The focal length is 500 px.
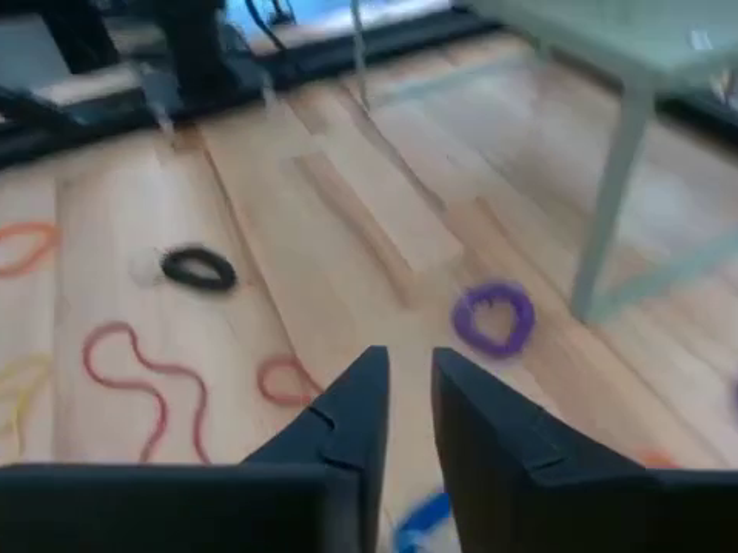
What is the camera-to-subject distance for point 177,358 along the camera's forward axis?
30.1cm

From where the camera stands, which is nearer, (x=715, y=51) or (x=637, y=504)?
(x=637, y=504)

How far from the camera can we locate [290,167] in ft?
1.432

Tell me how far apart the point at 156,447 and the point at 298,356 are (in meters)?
0.089

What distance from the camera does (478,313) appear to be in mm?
305

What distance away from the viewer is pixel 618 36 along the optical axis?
0.212m

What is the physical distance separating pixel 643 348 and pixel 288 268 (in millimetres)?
226

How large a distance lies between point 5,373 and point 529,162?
40.3 cm

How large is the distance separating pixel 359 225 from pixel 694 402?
23.5 cm

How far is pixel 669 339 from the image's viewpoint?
0.282 m

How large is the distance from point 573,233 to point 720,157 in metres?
0.158

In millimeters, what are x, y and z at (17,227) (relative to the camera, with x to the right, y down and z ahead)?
(-290, -41, 409)

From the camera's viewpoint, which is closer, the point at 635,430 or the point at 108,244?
the point at 635,430

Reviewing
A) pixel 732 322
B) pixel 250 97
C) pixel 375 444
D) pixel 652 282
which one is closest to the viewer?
pixel 375 444

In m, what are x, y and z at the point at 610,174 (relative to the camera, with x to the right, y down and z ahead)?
(0.113, -0.048, 0.233)

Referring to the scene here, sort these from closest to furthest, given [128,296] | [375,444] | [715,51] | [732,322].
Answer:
[375,444] → [715,51] → [732,322] → [128,296]

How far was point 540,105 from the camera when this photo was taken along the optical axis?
0.475m

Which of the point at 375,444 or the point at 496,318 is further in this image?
the point at 496,318

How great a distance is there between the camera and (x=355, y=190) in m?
0.405

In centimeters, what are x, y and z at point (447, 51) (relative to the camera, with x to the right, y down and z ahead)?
(9.1, -26.1, 57.9)

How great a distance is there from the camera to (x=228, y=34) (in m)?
0.569

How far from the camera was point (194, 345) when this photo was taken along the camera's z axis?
30.7cm

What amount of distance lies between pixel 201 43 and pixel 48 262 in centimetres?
25.1
